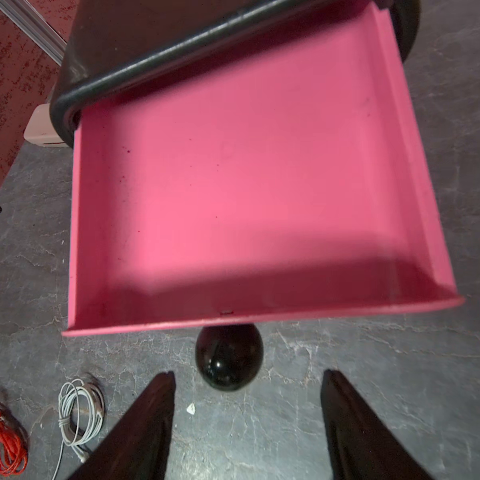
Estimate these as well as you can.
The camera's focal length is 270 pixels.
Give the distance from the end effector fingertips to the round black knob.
approx 1.8 cm
